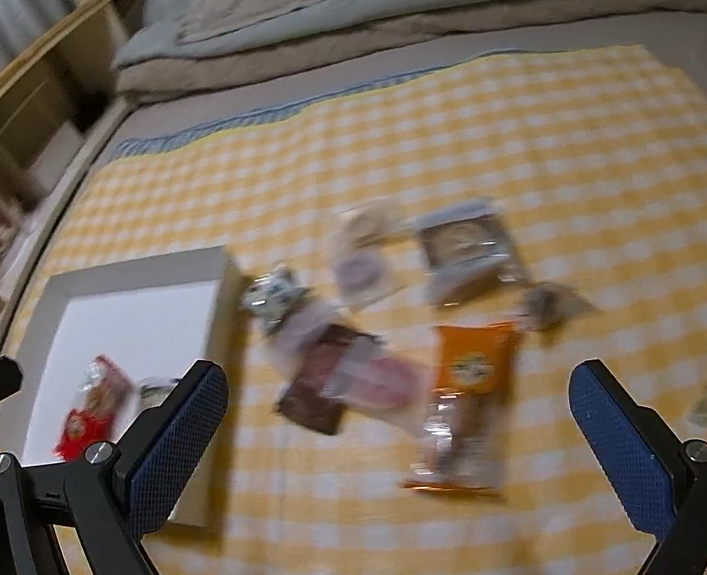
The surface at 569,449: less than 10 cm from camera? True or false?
False.
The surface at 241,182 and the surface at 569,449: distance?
The Euclidean distance from the surface at 241,182 to the surface at 569,449 measures 48.4 cm.
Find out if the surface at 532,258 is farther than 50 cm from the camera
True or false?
False.
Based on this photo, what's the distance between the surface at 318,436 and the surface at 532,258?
The surface at 318,436 and the surface at 532,258 sit about 22.6 cm from each other.
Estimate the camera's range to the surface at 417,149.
Seen from the camera, the surface at 417,149 lies at a depth of 44.2 cm.
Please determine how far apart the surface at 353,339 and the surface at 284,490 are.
Measured point to point, the surface at 353,339 and the surface at 284,490 are 13.5 cm apart.
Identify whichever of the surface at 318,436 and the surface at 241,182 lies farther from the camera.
For the surface at 318,436 versus the surface at 241,182, the deeper object is the surface at 241,182.
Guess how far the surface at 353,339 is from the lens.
The surface at 353,339 lies at roughly 33.5 cm from the camera.
